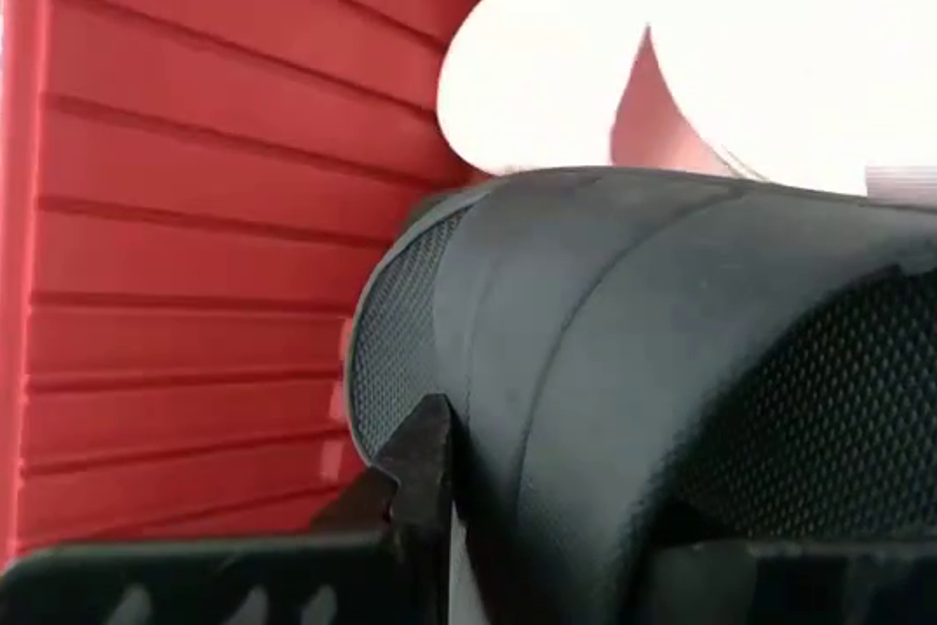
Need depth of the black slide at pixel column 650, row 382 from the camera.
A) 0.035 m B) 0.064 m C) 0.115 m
B)
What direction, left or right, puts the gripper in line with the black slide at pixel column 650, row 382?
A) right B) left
A)
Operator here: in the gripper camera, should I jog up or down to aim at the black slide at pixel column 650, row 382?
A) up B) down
A)
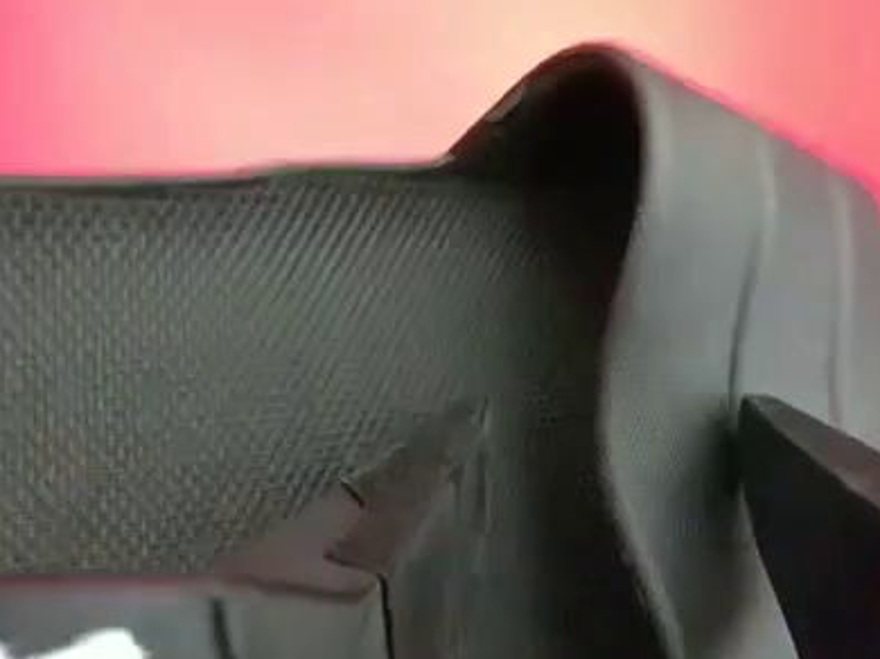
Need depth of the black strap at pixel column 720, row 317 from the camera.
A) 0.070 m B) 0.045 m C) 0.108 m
C)
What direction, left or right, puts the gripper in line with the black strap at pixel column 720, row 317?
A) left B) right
B)
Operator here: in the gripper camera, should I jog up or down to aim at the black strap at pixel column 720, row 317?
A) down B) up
B)
